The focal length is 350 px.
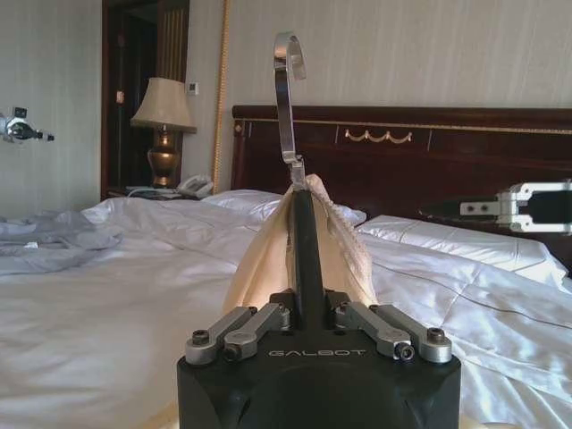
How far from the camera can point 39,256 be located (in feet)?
2.613

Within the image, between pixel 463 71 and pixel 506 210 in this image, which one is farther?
pixel 463 71

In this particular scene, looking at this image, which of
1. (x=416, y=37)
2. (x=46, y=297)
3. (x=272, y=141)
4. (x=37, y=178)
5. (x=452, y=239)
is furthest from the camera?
(x=37, y=178)

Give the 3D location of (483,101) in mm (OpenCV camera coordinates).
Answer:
(857, -514, 1536)

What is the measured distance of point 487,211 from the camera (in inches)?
11.83

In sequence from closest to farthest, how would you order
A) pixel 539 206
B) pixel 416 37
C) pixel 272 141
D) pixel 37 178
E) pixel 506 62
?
pixel 539 206 → pixel 506 62 → pixel 416 37 → pixel 272 141 → pixel 37 178

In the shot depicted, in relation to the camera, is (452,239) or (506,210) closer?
(506,210)

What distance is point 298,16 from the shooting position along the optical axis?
2.016 m

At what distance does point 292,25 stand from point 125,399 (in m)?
2.120

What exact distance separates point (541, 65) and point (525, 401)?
1.444m

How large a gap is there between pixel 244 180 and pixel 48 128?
198.2 centimetres

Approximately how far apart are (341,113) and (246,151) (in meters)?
0.696

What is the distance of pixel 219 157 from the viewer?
8.078 ft

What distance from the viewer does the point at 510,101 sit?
4.847 feet

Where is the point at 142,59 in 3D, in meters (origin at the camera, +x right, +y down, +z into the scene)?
(-1.409, -1.540, 3.383)

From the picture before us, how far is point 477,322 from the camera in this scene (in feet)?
2.227

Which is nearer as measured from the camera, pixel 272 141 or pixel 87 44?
pixel 272 141

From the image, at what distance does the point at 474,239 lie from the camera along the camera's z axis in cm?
129.8

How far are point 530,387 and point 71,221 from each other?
123.5cm

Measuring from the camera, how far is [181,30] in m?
2.543

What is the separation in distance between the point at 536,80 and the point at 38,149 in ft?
11.401

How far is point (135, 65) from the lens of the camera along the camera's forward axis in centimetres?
334.0

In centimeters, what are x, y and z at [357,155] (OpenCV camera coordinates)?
(36.0, -33.1, 183.7)
